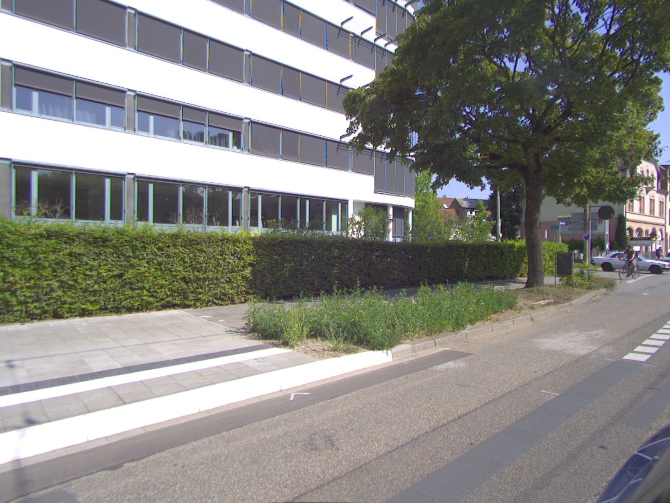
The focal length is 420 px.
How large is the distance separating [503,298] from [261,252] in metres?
6.02

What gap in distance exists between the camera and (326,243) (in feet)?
39.0

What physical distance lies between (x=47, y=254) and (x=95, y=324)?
1496 mm

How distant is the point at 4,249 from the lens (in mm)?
6849

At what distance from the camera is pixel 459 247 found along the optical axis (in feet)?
54.8

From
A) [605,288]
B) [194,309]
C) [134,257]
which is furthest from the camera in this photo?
[605,288]

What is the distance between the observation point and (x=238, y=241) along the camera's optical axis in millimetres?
10031

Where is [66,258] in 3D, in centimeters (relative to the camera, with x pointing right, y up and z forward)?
(-499, -13, 748)

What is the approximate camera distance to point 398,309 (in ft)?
24.9

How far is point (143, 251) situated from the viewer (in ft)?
27.6

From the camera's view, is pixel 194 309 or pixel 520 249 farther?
pixel 520 249

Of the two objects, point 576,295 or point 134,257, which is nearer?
point 134,257

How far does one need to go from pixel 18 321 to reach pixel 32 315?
269 mm

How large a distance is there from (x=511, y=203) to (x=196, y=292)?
57.5 m

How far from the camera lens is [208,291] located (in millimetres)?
9550

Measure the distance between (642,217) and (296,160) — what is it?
170 ft

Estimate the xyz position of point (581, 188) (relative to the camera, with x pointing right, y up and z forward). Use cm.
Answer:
(961, 236, 1679)

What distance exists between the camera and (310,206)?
82.0 ft

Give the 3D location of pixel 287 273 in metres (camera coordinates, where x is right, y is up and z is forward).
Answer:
(-1.27, -0.56, 10.99)

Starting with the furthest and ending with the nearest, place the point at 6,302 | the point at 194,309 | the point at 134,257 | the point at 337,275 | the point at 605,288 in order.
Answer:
the point at 605,288
the point at 337,275
the point at 194,309
the point at 134,257
the point at 6,302

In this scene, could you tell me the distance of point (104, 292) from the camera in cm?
798

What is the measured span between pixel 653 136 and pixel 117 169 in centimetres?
1812
